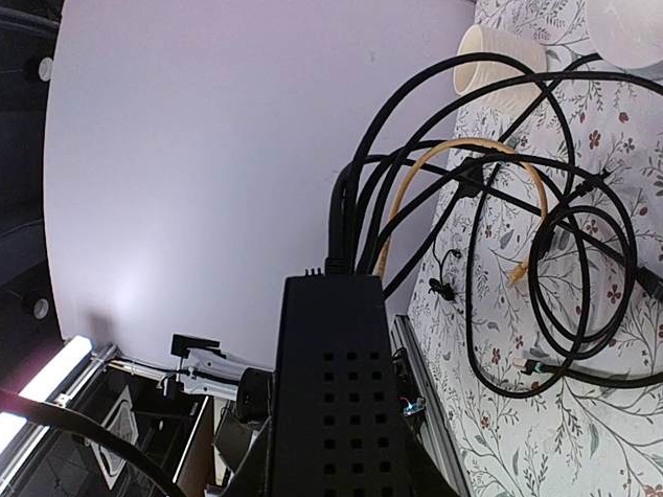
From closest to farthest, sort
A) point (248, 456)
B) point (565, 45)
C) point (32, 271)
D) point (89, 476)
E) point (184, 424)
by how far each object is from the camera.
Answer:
point (248, 456) → point (565, 45) → point (32, 271) → point (89, 476) → point (184, 424)

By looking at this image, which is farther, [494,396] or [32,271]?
[32,271]

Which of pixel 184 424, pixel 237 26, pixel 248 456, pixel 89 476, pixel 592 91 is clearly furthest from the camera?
pixel 184 424

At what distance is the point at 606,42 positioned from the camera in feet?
0.523

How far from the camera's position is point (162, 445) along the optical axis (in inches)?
187.38

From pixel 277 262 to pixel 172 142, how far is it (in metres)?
0.347

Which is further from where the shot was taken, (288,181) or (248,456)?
(288,181)

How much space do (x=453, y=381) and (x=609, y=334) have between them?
285mm

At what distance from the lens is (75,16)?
560 mm

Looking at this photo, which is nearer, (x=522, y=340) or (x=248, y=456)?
(x=248, y=456)

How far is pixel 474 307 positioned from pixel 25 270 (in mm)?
3092

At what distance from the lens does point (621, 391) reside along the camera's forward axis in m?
0.176

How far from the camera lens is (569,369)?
0.236 m

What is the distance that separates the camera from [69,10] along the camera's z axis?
0.553 m

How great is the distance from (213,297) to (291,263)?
21.1 cm

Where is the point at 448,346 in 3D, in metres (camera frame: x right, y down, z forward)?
(0.174, 0.147, 0.499)

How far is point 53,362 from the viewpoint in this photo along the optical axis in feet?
2.112

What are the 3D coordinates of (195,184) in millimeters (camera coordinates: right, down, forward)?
(-290, -136, 713)

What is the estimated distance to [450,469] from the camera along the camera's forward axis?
0.062 m

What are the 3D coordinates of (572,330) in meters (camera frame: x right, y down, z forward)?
(0.203, 0.069, 0.247)

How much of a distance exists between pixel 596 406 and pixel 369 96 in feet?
2.058

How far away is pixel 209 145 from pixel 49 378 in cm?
65.6

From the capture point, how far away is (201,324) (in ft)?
2.736
